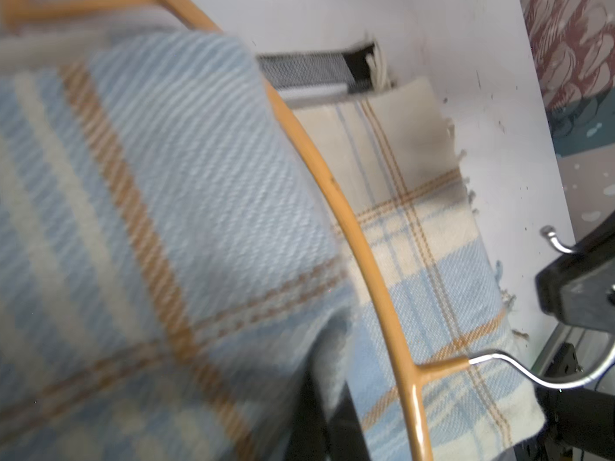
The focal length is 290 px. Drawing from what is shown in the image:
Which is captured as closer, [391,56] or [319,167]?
[319,167]

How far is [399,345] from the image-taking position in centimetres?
9.6

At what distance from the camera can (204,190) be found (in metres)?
0.076

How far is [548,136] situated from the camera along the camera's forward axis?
456 millimetres

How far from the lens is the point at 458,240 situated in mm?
178

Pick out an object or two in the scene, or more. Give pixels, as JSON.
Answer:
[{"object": "hanger", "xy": [369, 257]}]

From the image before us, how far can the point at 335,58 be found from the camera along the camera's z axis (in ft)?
0.695

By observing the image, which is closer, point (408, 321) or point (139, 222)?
point (139, 222)

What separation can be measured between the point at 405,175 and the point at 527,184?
33.4 cm

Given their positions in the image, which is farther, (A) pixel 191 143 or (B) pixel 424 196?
(B) pixel 424 196

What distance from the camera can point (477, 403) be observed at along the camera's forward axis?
0.580ft

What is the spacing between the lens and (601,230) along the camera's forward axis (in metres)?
0.098

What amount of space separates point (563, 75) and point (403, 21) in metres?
0.433

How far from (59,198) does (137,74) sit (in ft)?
0.103

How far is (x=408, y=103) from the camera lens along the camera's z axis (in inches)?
7.16

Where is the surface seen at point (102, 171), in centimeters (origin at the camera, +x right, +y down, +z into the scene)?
(-4.6, -1.3, 6.9)

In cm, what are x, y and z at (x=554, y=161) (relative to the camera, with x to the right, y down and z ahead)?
(41.9, -10.9, 46.0)

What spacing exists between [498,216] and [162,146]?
0.371 metres
